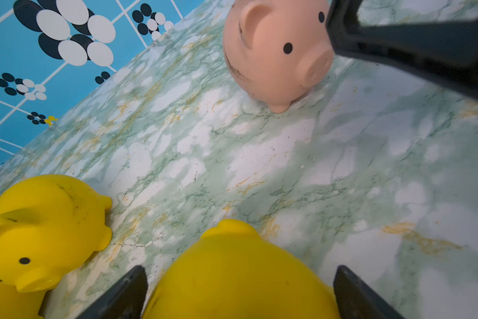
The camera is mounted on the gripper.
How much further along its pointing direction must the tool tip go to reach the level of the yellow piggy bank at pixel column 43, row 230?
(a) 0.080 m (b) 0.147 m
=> (a)
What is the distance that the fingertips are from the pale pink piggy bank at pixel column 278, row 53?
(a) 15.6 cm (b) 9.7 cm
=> (a)
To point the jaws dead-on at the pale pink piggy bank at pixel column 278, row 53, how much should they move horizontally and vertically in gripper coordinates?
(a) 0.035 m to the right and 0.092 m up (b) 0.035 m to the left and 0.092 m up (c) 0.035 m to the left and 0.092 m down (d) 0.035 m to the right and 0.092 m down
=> (a)
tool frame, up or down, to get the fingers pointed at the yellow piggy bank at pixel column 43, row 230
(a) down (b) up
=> (a)
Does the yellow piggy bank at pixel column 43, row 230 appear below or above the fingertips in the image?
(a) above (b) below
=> (a)
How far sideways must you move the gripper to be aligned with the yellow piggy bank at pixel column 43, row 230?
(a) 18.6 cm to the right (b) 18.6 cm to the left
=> (b)
